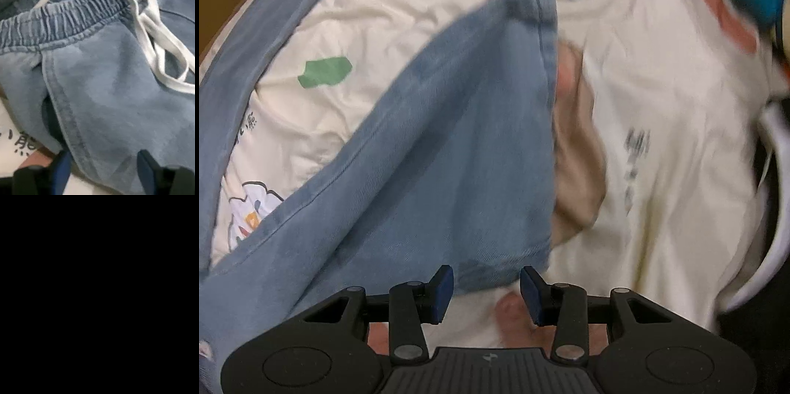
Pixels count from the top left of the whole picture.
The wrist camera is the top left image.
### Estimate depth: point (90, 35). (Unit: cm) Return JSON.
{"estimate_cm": 22.2}

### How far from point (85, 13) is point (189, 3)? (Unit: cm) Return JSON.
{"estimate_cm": 11.5}

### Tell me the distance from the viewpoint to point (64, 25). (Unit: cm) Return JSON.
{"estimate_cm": 21.5}

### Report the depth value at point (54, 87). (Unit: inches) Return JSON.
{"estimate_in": 7.8}

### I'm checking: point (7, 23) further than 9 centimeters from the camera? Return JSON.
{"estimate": true}

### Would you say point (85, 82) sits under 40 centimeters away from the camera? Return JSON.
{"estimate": true}

